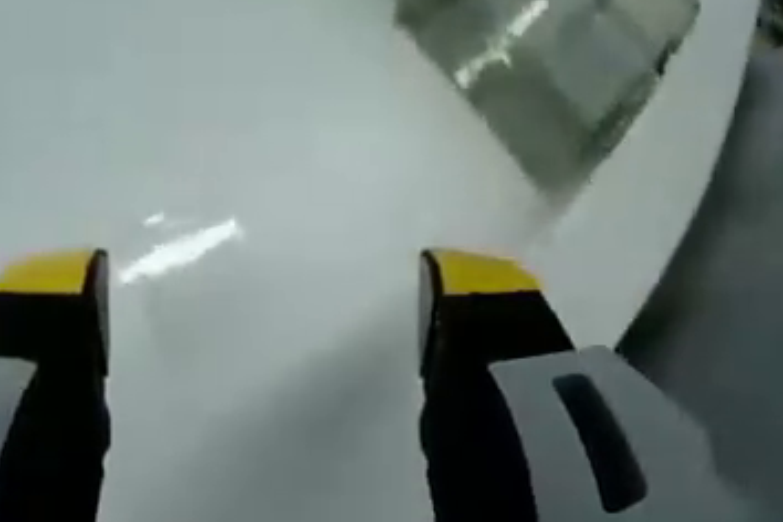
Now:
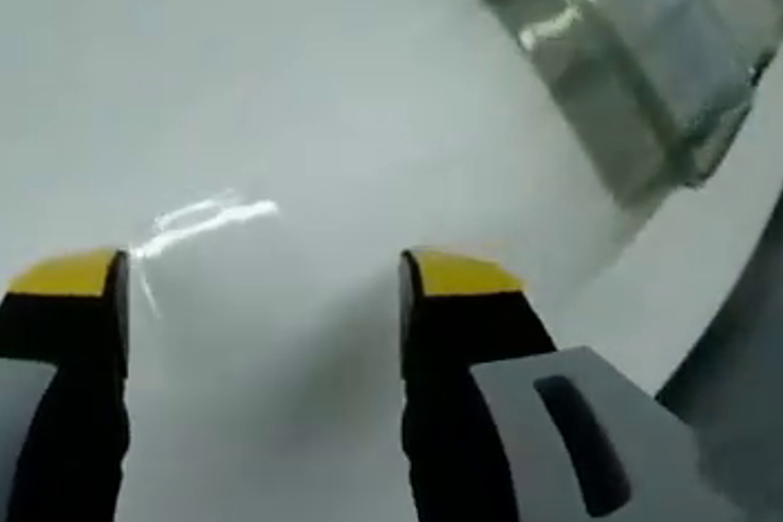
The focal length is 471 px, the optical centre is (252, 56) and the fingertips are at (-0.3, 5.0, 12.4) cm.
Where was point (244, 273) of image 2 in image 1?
[215, 287]
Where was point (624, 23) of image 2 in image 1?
[531, 33]
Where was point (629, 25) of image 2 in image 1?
[536, 34]
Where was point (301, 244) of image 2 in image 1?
[268, 262]
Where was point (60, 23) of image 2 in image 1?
[33, 73]
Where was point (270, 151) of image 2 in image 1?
[227, 179]
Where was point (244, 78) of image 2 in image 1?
[199, 117]
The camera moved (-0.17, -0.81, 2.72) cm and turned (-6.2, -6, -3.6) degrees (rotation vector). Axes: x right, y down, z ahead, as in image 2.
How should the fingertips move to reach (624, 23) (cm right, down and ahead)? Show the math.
Same point in image 1: (531, 33)
Lens distortion: too large to triangulate
Depth by eye ≈ 15.8 cm
Right of the camera ≈ 16.3 cm
Down from the camera ≈ -1.4 cm
Offset = (right, down, depth) - fingertips = (16.3, -1.4, 15.8) - (-0.3, 5.0, 12.4) = (16.6, -6.4, 3.4) cm
Between the fingers? no
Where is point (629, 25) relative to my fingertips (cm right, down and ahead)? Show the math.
Same point in image 1: (536, 34)
Lens distortion: too large to triangulate
Depth by eye ≈ 15.6 cm
Right of the camera ≈ 16.4 cm
Down from the camera ≈ -1.3 cm
Offset = (right, down, depth) - fingertips = (16.4, -1.3, 15.6) - (-0.3, 5.0, 12.4) = (16.7, -6.3, 3.2) cm
Between the fingers? no
